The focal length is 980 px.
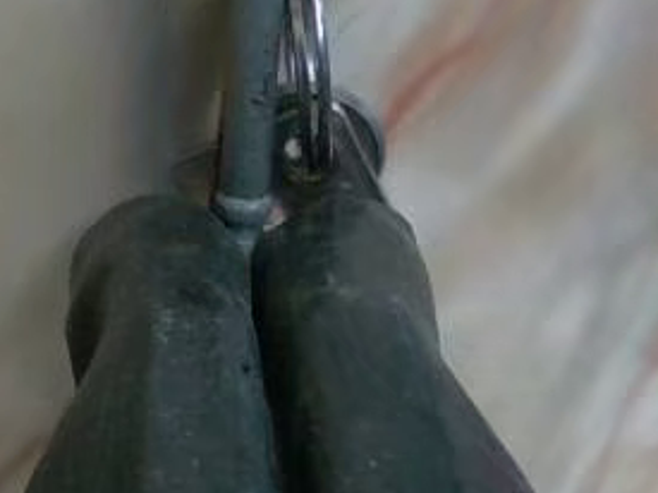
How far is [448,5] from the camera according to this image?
169 mm

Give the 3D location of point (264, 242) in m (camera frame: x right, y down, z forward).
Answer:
(-0.007, 0.000, 0.094)

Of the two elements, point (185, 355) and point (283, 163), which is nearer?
point (185, 355)

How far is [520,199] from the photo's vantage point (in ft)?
0.716

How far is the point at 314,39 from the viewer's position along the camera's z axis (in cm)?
10.6

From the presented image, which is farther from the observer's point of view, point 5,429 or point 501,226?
point 501,226

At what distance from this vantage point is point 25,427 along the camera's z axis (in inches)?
5.19

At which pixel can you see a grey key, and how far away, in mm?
(252, 63), 97 mm

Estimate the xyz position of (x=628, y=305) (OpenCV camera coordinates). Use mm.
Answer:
(85, 17, 299)

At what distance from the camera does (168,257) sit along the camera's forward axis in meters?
0.083

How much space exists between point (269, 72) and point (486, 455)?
48mm

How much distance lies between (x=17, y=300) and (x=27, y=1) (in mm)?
39

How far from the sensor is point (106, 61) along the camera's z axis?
4.54 inches

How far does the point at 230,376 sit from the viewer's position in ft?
0.214

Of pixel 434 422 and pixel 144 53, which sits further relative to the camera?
pixel 144 53

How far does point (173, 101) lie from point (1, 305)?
0.035 metres

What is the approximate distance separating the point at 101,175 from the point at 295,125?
0.031 meters

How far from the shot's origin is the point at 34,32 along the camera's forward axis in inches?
4.19
